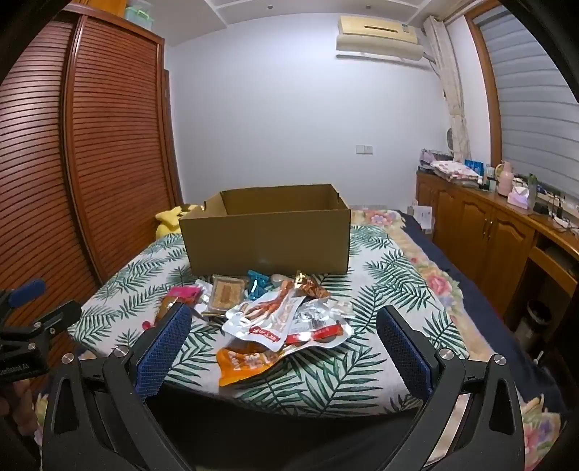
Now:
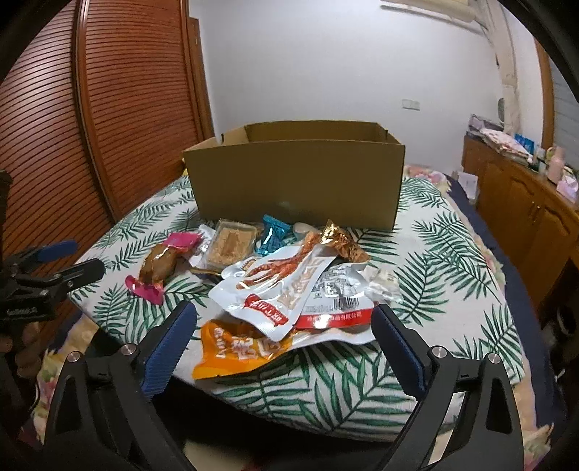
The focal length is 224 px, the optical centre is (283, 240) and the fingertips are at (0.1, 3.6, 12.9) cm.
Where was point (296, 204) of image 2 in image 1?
[272, 260]
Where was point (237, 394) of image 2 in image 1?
[253, 394]
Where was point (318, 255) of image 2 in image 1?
[293, 296]
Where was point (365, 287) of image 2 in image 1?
[329, 312]
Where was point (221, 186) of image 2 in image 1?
[212, 249]
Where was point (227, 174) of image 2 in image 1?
[217, 240]
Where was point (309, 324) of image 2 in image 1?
[294, 339]
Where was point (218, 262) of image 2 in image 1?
[220, 307]
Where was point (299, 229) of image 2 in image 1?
[275, 279]
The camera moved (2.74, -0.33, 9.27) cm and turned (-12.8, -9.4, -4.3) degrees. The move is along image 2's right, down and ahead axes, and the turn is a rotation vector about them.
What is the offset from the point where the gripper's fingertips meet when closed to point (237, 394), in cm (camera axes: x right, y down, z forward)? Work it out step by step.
Match in image 1: (253, 394)
Lens distortion: large, but it mostly cancels out here
Corrected for the turn = (253, 394) rotated by (12.8, 9.4, 4.3) degrees = (283, 327)
Shift in y = 327 − 394 = -67 px
Pixels from centre = 327 − 240 = 87 px
Depth = (focal length × move down − pixels from centre × move ahead) ÷ shift = (224 × (-0.33) − 87 × 9.27) ÷ (-67) = (-73.92 − 806.49) ÷ (-67) = -880.41 ÷ (-67) = 13.1 cm
Right of the camera ≈ -3.3 cm
Down from the camera ≈ 11.1 cm
From the fingertips = (right, down, depth) − fingertips = (-3.3, 11.1, 13.1) − (0.1, 3.6, 12.9) = (-3.4, 7.5, 0.2) cm
Between the fingers? no
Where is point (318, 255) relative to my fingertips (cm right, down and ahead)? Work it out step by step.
Match in image 1: (293, 296)
Lens distortion: small
Corrected for the turn = (293, 296) rotated by (12.8, 9.4, 4.3) degrees = (327, 247)
Shift in x = 327 − 318 = 9 px, too small to triangulate
Estimated depth ≈ 23.7 cm
Right of the camera = (x − centre x) × depth ÷ focal length = (318 − 283) × 23.7 ÷ 224 = 3.7 cm
Down from the camera = (y − centre y) × depth ÷ focal length = (255 − 240) × 23.7 ÷ 224 = 1.6 cm
From the fingertips = (right, down, depth) − fingertips = (3.7, 1.6, 23.7) − (0.1, 3.6, 12.9) = (3.6, -2.0, 10.8) cm
Between the fingers? no
